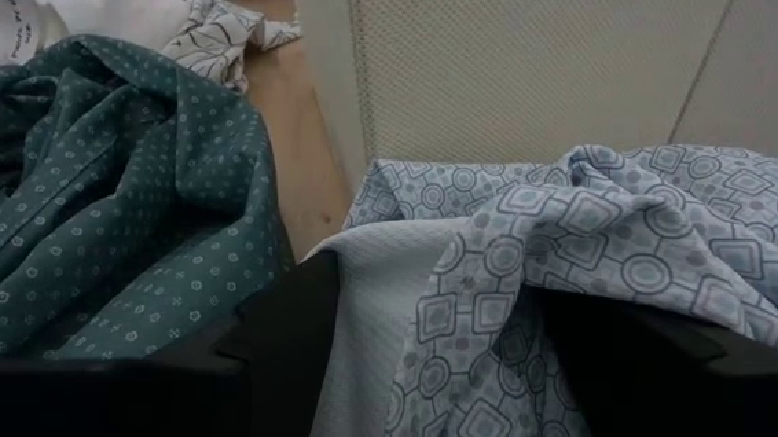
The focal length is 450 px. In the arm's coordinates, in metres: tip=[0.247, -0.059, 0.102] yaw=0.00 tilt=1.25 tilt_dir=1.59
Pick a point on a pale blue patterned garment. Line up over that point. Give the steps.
Pale blue patterned garment: pixel (678, 228)
Going straight down, the gripper lands at: (441, 266)
Gap right in the image ≈ 0.036 m
Gap up in the image ≈ -0.023 m, after correcting for the viewing angle (in raw pixels, the point is above the landing spot)
Image right, in the arm's axes = (cos(yaw), sin(yaw)) = (cos(0.00), sin(0.00)) = (1.000, 0.000)
Image up, in the arm's axes = (-sin(yaw), cos(yaw)) = (0.000, 1.000)
Move = gap right * image right + gap up * image up = 0.036 * (1.000, 0.000) + (-0.023) * (0.000, 1.000) = (0.036, -0.023) m
New position = tip + move = (0.247, -0.059) + (0.036, -0.023) = (0.283, -0.082) m
Length of the move = sqrt(0.036^2 + (-0.023)^2) = 0.043 m
Lined up before moving (within 0.02 m)? 0.043 >= 0.02, so no
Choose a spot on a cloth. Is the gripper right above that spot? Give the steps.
Cloth: pixel (120, 235)
Going straight down, the gripper lands at: (441, 266)
Gap right in the image ≈ -0.128 m
Gap up in the image ≈ 0.057 m
Image right, in the arm's axes = (cos(yaw), sin(yaw)) = (cos(0.00), sin(0.00)) = (1.000, 0.000)
Image up, in the arm's axes = (-sin(yaw), cos(yaw)) = (0.000, 1.000)
Move = gap right * image right + gap up * image up = -0.128 * (1.000, 0.000) + 0.057 * (0.000, 1.000) = (-0.128, 0.057) m
New position = tip + move = (0.247, -0.059) + (-0.128, 0.057) = (0.119, -0.002) m
Length of the move = sqrt((-0.128)^2 + 0.057^2) = 0.140 m
Lined up (within 0.02 m)? 0.140 >= 0.02, so no
